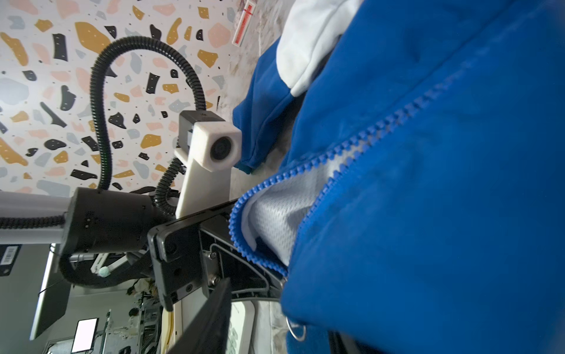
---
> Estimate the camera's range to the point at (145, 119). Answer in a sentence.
I'd estimate 57.9 cm.
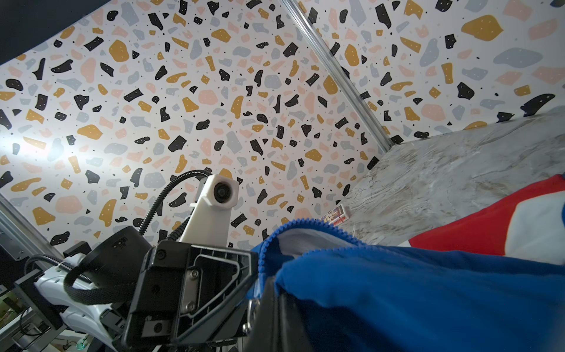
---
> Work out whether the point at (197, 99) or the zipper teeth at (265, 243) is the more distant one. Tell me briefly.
Farther: the point at (197, 99)
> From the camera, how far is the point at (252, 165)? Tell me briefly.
68.1 cm or so.
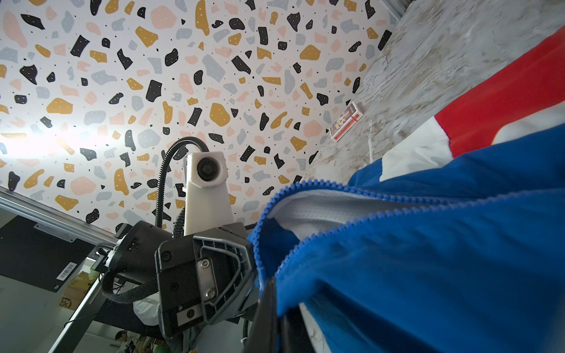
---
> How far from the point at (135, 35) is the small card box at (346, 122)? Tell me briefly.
About 59.2 cm apart.
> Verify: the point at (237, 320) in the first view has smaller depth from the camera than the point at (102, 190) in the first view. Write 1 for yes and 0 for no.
0
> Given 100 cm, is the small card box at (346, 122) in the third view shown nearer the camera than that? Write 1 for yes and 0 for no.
1
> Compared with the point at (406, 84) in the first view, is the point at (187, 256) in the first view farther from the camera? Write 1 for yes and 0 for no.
1
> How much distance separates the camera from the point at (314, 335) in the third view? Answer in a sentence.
That's 28.3 cm.
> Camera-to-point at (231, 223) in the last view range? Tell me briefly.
Estimated at 19.0 cm.
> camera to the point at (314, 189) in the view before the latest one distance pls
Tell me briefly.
Approximately 71.6 cm.
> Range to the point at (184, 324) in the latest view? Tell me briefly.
Depth: 15.3 cm.
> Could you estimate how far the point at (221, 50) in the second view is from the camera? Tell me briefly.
Roughly 68.2 cm from the viewpoint.
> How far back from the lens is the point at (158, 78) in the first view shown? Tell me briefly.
Approximately 54.7 cm.
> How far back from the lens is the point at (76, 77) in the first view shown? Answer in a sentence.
It's 48.6 cm away.
